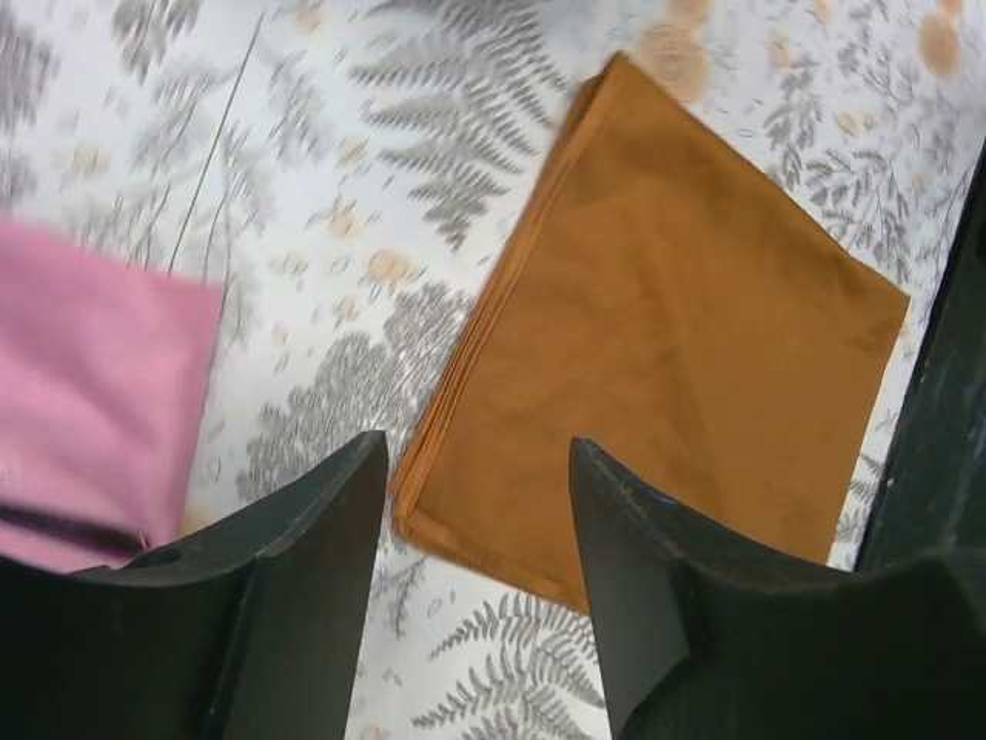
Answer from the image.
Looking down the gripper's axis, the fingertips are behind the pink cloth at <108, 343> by 0.059 m.
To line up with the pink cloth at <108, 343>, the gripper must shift left.
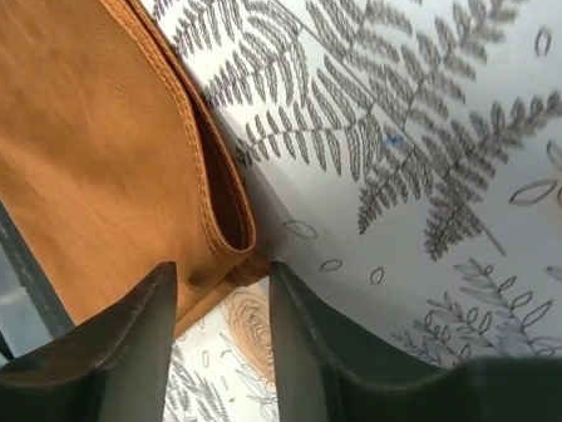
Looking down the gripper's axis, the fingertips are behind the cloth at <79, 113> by 0.092 m.
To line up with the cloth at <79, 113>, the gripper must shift left.
